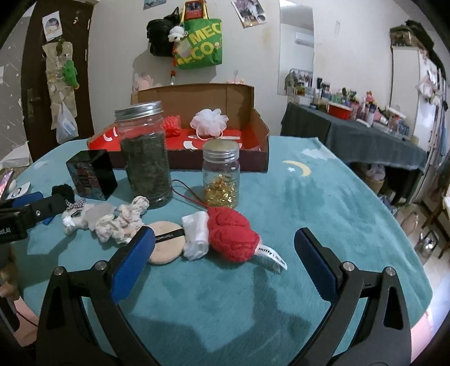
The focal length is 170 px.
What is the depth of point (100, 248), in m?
0.144
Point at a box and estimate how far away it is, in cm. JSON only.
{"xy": [183, 100], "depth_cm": 46.7}
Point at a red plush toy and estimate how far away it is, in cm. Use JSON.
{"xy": [232, 236], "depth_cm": 13.8}
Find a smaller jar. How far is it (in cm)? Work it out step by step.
Location: (221, 169)
Edge pixels: (202, 172), (239, 173)
Apparent span = sqrt((239 - 202)**2 + (173 - 172)**2) = 37 px
True span ~ 4.2 cm
Distance = focal length * true span / apparent span = 170 * 4.2 / 37 = 19.3 cm
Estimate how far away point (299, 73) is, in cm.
109.2
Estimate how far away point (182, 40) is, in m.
0.855
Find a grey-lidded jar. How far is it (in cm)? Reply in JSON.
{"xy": [141, 132], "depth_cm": 16.1}
